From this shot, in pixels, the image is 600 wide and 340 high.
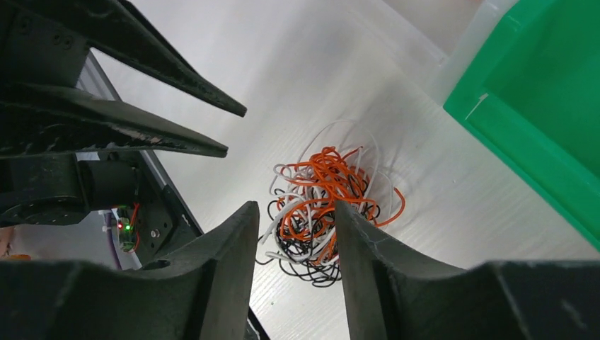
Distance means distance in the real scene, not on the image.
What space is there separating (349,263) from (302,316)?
0.634 ft

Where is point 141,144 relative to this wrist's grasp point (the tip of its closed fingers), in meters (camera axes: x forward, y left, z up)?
(-0.025, 0.062, 0.028)

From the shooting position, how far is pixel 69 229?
538 millimetres

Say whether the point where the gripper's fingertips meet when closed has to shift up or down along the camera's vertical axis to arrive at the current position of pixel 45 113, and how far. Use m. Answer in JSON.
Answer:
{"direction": "up", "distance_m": 0.035}

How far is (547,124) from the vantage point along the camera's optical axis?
176mm

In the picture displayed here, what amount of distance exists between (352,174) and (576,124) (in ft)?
0.43

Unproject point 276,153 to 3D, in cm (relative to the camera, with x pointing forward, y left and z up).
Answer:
(28.7, 2.1, 1.7)

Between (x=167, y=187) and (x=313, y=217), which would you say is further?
(x=167, y=187)

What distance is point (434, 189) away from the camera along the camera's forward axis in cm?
21.2

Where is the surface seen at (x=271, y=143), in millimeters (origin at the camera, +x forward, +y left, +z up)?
(289, 26, 26)

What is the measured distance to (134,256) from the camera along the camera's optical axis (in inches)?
16.51

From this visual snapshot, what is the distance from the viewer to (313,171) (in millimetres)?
220

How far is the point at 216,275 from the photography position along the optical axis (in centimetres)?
7.6

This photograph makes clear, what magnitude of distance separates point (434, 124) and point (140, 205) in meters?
0.36

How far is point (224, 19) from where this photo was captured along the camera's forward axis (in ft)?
1.04

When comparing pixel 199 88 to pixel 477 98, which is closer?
pixel 199 88

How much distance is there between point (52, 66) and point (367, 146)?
193 millimetres

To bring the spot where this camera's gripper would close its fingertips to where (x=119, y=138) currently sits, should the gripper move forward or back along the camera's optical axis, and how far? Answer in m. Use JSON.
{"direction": "back", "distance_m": 0.032}

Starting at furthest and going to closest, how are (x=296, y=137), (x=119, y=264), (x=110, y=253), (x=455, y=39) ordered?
(x=110, y=253), (x=119, y=264), (x=296, y=137), (x=455, y=39)

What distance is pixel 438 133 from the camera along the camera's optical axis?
21.0cm

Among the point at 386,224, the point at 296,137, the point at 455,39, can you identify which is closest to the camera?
the point at 455,39

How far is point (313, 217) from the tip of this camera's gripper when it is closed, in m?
0.07

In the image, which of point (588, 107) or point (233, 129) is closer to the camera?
point (588, 107)

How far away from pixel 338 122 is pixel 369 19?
0.08 metres

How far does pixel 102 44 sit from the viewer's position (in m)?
0.10

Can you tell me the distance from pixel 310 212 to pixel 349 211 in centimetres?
9.6

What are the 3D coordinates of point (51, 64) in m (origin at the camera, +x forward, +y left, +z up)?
(0.119, 0.097, 0.042)
